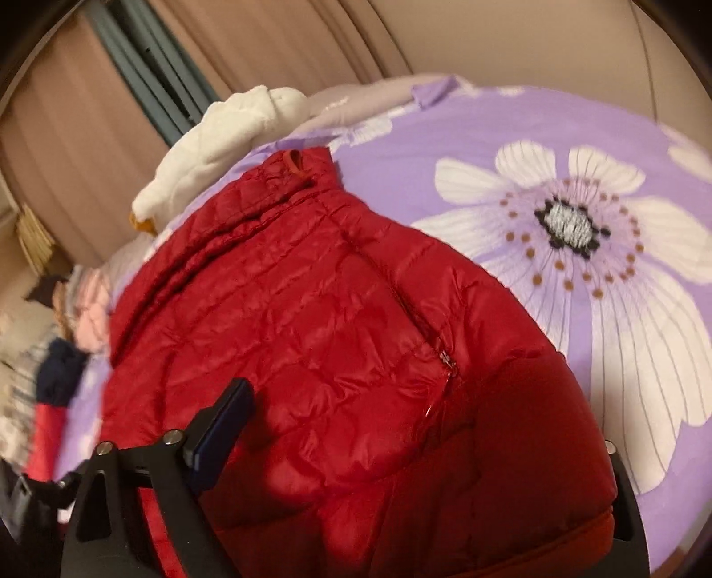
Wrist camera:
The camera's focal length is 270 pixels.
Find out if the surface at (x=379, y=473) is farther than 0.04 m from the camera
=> Yes
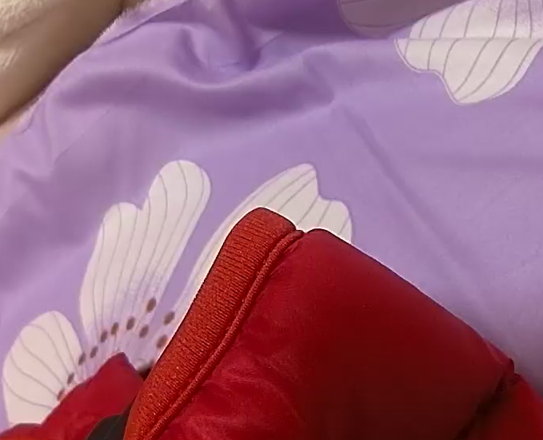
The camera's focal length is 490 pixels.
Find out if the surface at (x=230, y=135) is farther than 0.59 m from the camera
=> No
